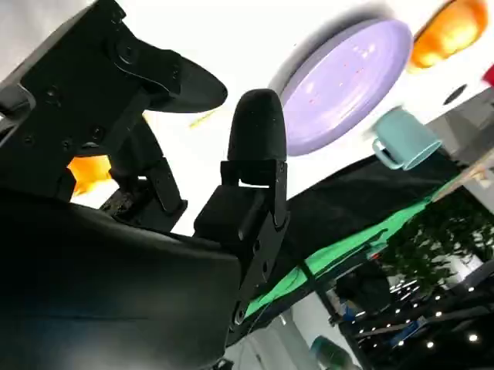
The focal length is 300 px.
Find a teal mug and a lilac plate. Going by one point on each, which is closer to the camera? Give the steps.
Teal mug: pixel (401, 139), depth ≈ 52.8 cm
Lilac plate: pixel (347, 77), depth ≈ 37.0 cm
Compare the depths: 37.0 < 52.8
Answer: lilac plate
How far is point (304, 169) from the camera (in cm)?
53.7
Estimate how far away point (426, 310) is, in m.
4.886
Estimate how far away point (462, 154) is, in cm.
175.5
